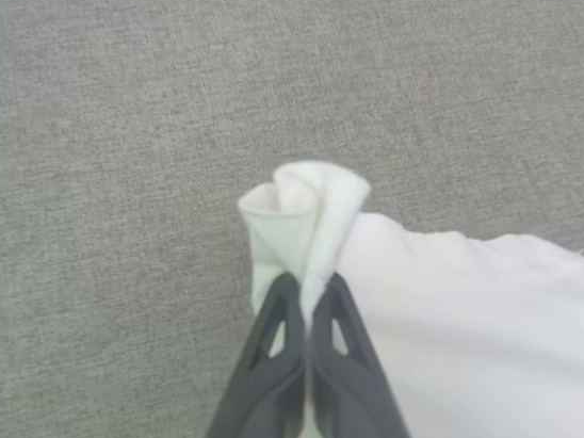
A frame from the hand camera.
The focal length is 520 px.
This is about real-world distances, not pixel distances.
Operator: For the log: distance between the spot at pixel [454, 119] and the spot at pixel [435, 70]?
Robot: 2.4 cm
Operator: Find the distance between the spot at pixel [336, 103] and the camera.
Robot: 20.8 cm
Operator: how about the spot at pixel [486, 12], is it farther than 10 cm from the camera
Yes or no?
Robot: yes
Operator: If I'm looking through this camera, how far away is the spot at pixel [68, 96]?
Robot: 20.2 cm
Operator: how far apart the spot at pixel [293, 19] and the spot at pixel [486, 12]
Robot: 8.7 cm
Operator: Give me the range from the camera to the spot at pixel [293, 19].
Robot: 22.4 cm
